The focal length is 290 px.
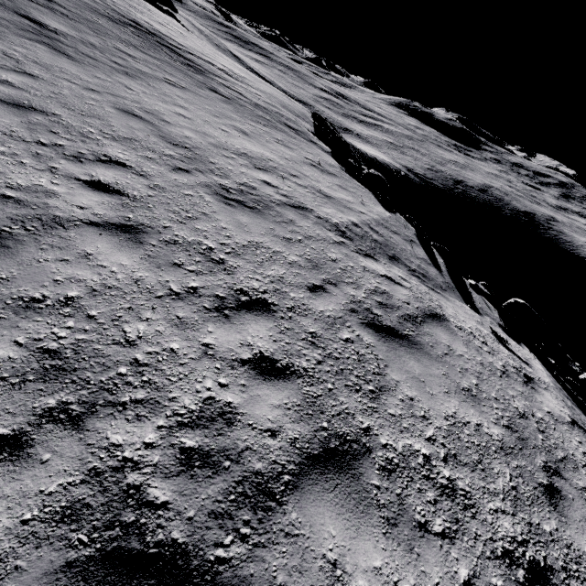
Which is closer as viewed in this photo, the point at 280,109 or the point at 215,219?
the point at 215,219

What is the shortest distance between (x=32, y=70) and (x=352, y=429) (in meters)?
10.6

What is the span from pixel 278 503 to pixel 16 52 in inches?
462

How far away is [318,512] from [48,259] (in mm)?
3889

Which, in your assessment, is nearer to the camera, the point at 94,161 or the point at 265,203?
the point at 94,161

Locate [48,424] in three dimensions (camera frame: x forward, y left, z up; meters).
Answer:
(2.27, 1.89, -1.02)

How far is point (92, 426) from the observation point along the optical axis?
7.76 feet

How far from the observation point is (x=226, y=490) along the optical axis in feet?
7.86

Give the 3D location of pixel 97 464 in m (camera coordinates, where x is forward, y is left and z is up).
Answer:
(2.20, 1.47, -1.29)

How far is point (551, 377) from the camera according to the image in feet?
24.8

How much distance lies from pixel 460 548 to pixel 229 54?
84.0 metres

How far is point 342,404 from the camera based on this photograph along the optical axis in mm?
3477

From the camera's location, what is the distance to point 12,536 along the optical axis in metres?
1.80

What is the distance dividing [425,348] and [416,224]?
25.0 ft

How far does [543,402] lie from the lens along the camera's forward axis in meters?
5.20

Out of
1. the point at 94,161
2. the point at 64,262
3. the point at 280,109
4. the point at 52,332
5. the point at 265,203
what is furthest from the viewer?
the point at 280,109

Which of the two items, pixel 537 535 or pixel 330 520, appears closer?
pixel 330 520

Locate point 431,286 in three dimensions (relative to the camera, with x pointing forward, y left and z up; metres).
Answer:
(8.65, -4.09, 0.20)

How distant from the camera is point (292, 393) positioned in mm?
3318

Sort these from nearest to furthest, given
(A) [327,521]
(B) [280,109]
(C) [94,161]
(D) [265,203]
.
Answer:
(A) [327,521], (C) [94,161], (D) [265,203], (B) [280,109]

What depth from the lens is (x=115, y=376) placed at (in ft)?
8.91

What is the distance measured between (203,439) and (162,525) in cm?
64

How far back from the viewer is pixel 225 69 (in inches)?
797
